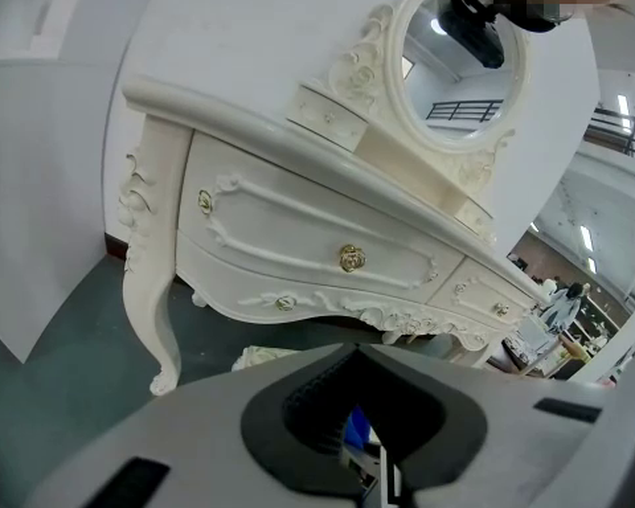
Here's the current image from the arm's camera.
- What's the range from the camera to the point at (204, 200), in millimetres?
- 187 millimetres.
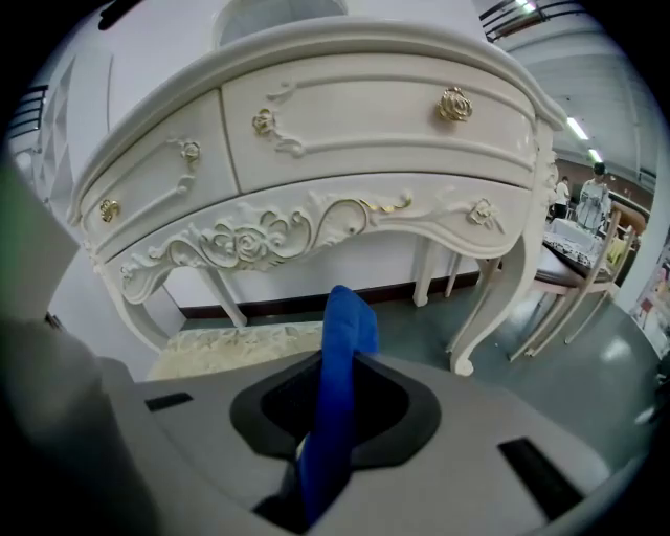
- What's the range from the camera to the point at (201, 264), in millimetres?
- 162 millimetres.
